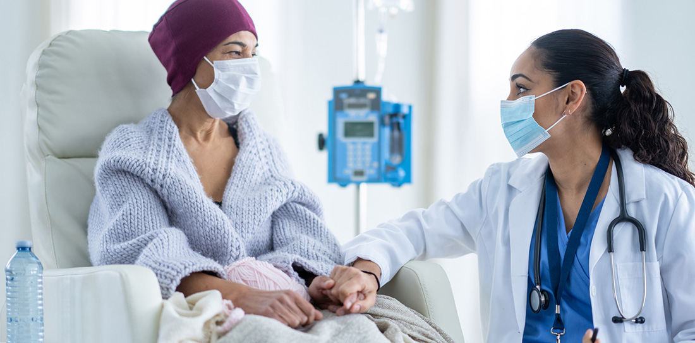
the pink ball of yarn or the blue medical device in front	the pink ball of yarn
camera depth of the black lanyard	1.45 m
measured depth of the stethoscope	1.43 m
camera range to the spot at (394, 244)	1.50 m
the spot at (408, 36) to the spot at (643, 103) depth separation	1.20 m
the spot at (558, 294) observed depth	1.42 m
